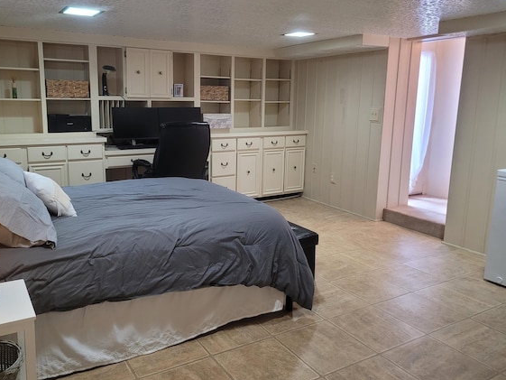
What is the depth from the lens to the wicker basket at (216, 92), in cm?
542.2
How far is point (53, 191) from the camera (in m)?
2.490
